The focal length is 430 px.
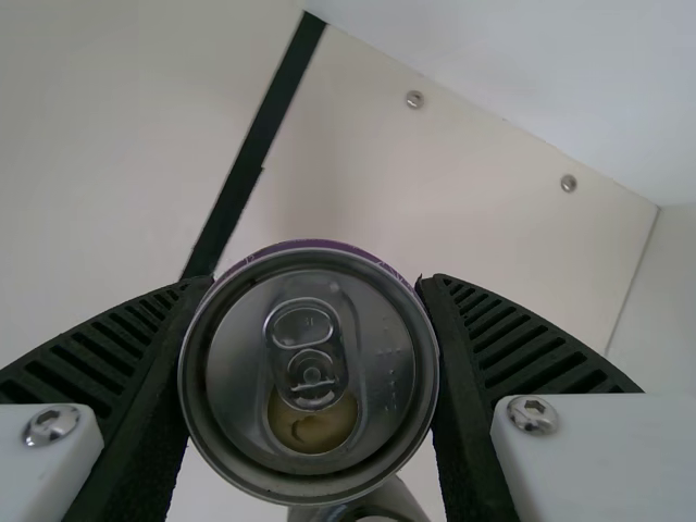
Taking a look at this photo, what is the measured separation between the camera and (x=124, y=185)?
27.6 cm

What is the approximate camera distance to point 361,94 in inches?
12.00

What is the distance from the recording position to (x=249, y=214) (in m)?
0.290

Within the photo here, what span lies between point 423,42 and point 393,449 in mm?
268

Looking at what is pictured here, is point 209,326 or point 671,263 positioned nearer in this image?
point 209,326

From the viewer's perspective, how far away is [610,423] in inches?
2.42

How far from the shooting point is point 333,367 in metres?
0.088

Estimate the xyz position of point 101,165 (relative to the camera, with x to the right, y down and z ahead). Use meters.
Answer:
(-0.159, -0.061, 0.273)

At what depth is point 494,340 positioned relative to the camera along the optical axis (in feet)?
0.297

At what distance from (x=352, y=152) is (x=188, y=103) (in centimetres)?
11.5

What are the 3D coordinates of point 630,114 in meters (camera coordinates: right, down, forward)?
(0.176, -0.091, 0.264)

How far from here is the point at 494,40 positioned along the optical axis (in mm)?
254

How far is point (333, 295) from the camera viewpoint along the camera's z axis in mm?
91

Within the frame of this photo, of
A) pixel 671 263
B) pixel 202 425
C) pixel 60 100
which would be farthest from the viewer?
pixel 671 263

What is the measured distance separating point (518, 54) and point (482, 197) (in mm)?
101

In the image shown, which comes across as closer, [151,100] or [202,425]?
[202,425]

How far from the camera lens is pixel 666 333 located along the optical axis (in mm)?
301

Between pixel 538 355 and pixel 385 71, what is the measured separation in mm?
274

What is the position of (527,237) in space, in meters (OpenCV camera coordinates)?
(0.138, -0.018, 0.328)

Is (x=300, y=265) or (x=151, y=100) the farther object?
(x=151, y=100)

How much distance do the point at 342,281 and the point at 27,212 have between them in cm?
26.8

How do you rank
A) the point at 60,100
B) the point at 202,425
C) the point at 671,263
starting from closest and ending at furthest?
the point at 202,425 → the point at 60,100 → the point at 671,263

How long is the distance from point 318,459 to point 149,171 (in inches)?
9.76
